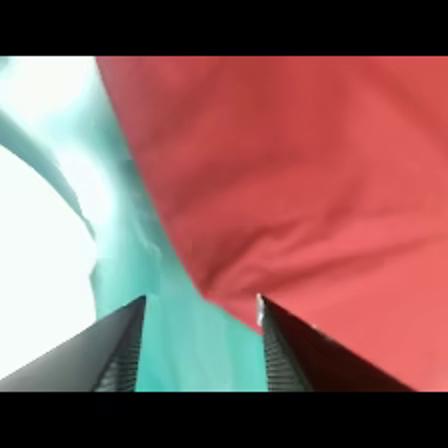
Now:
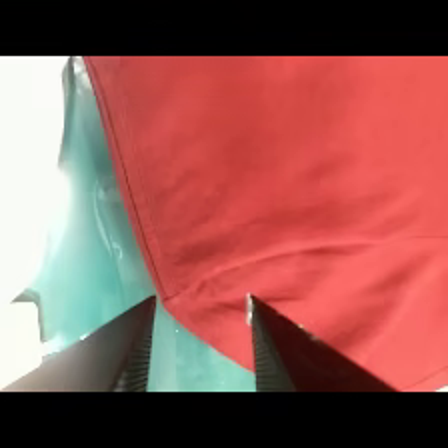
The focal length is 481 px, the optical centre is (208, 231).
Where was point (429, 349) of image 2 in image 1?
out of view
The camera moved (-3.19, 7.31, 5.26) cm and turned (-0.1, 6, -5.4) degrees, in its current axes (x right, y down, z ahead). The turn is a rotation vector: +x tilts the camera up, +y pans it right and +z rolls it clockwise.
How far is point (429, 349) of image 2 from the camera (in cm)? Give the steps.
Same point in image 1: out of view, so can't triangulate
Estimated depth ≈ 30.2 cm
